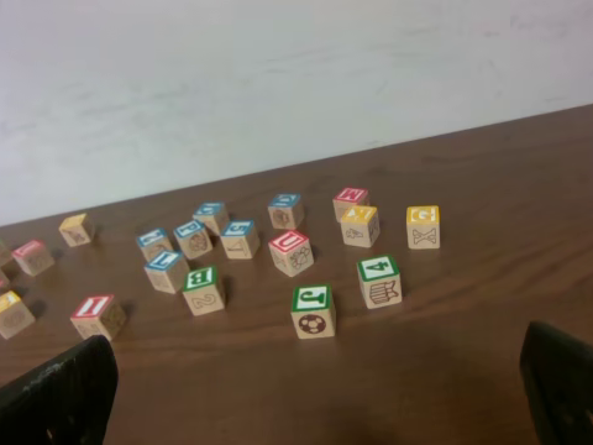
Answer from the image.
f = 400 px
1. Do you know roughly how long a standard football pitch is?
A standard football pitch is roughly 105 metres long.
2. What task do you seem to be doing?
I seem to be getting ready to pick up or sort the small blocks scattered over the dark surface.
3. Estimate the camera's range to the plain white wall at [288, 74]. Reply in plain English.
It's about 561 mm away.
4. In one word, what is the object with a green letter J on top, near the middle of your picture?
Block
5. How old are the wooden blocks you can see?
I can't tell how old the wooden blocks are from a photo.
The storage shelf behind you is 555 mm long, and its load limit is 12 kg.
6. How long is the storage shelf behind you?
The storage shelf is 555 mm long.
